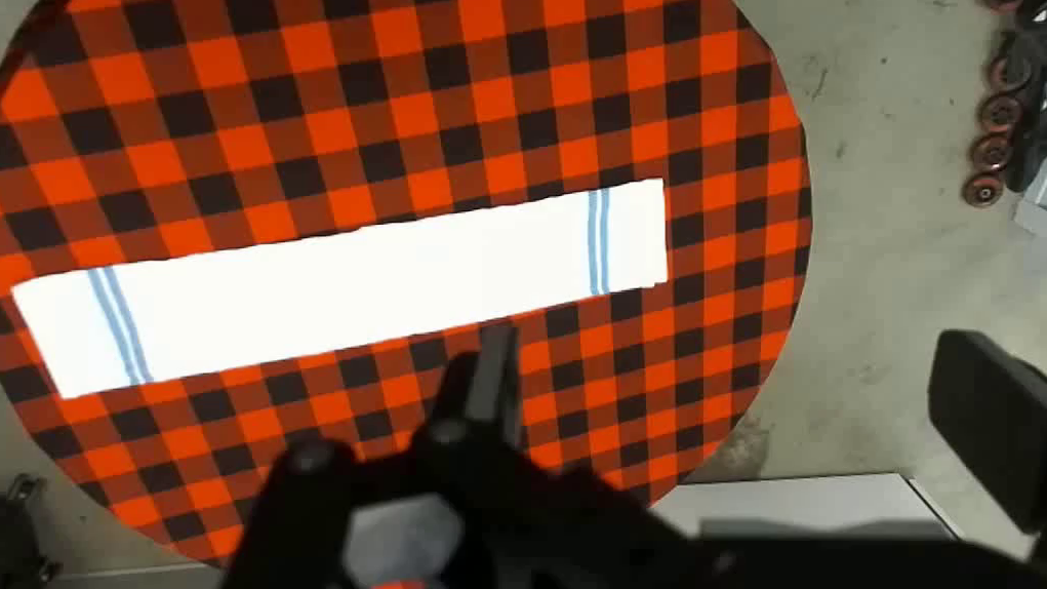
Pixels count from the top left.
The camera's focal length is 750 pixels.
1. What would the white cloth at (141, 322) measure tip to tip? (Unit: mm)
About 658 mm, I think.
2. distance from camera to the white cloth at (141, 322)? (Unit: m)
About 0.765 m from the camera.
